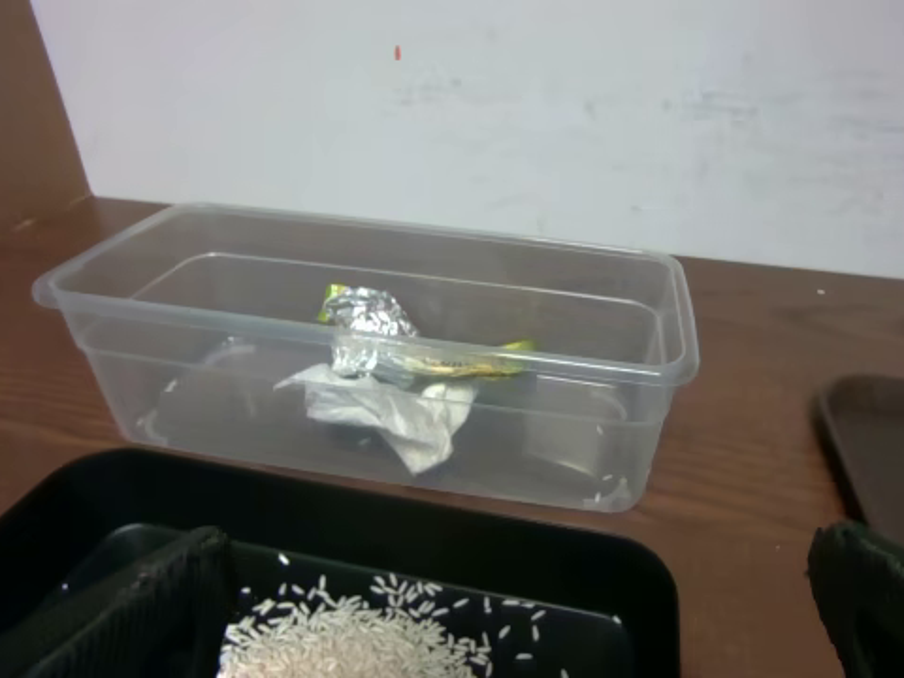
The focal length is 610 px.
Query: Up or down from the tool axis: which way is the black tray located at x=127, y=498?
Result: down
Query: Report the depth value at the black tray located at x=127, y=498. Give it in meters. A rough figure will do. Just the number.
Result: 0.29
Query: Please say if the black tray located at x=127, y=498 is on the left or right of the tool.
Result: left
